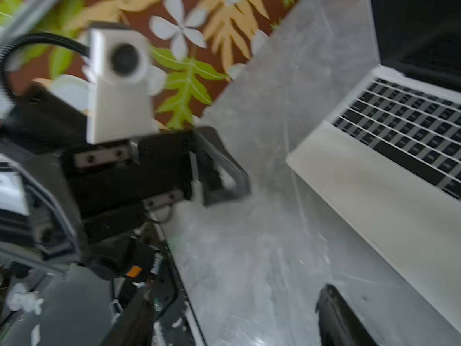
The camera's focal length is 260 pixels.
Question: am i left of the laptop
Answer yes or no.
Answer: Yes

Question: From the fingertips, how far forward (along the gripper axis) is the laptop?
Answer: 198 millimetres

